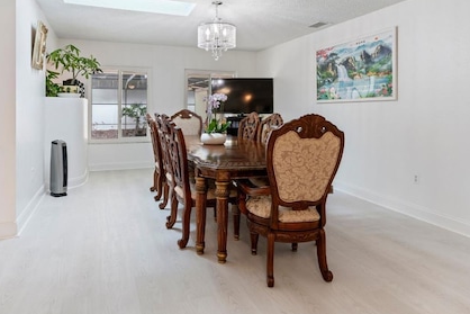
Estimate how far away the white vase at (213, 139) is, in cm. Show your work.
Endpoints: (200, 138), (226, 139)
Physical span: about 28.6 cm
Span in the image = sqrt((226 - 200)^2 + (139 - 138)^2) = 26 px
Focal length: about 330 px
Depth = focal length * physical span / span in the image = 330 * 28.6 / 26 = 363.0 cm
